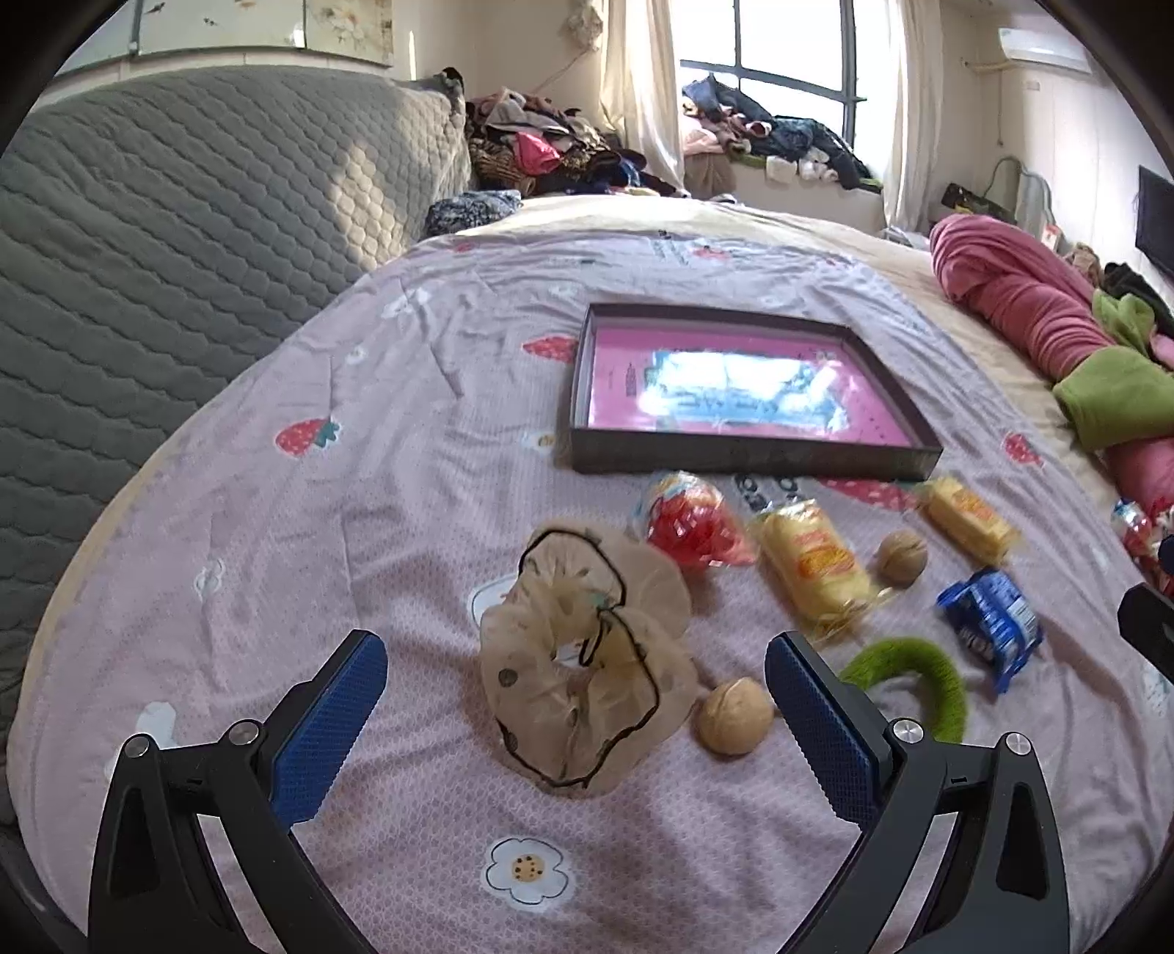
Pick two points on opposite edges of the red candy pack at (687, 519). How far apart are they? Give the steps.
True size ≈ 6.6 cm
Opposite edges: (646, 491), (752, 563)
Size in the image = √((752 - 646)² + (563 - 491)²) = 128 px
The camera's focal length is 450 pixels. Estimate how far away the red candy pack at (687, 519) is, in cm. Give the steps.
Depth = focal length · true size / size in the image = 450 · 6.6 / 128 = 23.2 cm
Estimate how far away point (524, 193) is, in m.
1.418
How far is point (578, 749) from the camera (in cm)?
15.6
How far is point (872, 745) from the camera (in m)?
0.060
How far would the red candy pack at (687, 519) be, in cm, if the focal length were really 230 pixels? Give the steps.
Depth = focal length · true size / size in the image = 230 · 6.6 / 128 = 11.9 cm
